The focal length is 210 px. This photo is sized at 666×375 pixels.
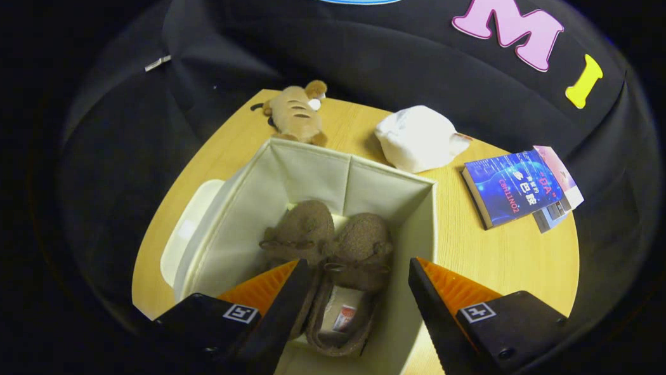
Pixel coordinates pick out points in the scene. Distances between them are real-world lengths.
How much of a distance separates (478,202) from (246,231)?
1.360ft

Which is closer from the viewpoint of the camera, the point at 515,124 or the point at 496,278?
the point at 496,278

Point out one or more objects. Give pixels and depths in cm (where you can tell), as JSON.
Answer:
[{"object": "shoes", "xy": [332, 250]}, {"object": "wooden table", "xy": [503, 244], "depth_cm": 30.9}, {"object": "book", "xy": [510, 187], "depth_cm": 33.0}]

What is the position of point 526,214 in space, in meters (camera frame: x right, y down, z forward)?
(0.398, 0.070, 0.292)

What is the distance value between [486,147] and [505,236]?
323mm

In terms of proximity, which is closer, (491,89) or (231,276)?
(231,276)

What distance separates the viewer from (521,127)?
451 millimetres

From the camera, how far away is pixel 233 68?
54.4cm

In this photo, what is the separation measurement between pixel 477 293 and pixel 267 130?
492 mm

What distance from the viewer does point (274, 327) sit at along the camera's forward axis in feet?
0.213

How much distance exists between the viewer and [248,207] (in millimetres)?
197

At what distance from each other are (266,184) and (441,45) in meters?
0.541

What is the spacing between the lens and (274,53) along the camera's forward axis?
19.23 inches

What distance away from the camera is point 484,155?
0.457 metres

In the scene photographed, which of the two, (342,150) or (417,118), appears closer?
(417,118)

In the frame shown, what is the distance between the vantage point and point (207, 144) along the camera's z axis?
16.77 inches

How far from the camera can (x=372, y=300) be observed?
23.7 cm

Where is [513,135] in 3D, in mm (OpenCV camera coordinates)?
(608, -206, 491)
